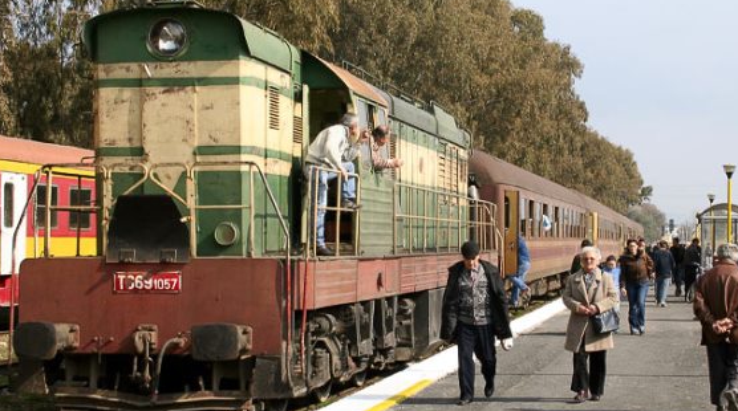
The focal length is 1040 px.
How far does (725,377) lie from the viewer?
9.54m

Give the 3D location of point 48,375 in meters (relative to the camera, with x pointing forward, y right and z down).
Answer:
(9.51, -2.93, 1.56)

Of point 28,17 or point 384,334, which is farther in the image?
point 28,17

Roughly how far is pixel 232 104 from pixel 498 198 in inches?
536

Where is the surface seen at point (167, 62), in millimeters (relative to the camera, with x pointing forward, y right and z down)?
(9809, -1896, -1345)

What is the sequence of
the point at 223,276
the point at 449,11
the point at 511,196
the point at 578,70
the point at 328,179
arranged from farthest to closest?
1. the point at 578,70
2. the point at 449,11
3. the point at 511,196
4. the point at 328,179
5. the point at 223,276

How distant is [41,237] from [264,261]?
39.2 feet

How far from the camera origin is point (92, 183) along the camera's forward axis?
2134 centimetres

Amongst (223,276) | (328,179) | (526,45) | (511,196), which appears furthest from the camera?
(526,45)

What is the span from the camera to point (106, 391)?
30.0 ft

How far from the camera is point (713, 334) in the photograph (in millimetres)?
9508

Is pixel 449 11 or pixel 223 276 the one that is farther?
pixel 449 11

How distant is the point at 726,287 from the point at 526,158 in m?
41.5

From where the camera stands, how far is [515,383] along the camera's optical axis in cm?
1166

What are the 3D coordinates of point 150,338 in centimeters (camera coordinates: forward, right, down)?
(904, -190, 116)

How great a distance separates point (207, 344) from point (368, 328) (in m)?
3.20

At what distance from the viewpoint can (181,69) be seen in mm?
9800

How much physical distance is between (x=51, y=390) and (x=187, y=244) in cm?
181

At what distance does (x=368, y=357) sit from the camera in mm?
12026

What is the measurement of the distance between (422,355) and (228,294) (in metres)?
6.55

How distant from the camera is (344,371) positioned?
36.9 ft

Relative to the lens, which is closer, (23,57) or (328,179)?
(328,179)

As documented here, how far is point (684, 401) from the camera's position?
10482 mm
